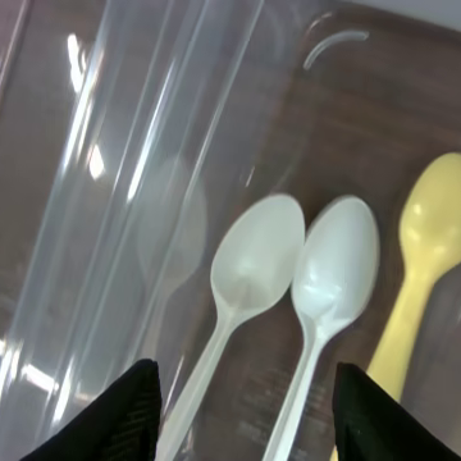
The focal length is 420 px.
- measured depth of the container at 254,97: 200mm.
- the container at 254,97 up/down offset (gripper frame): 45mm up.
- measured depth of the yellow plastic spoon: 172mm.
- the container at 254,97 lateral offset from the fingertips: 3mm right.
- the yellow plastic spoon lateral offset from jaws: 82mm right.
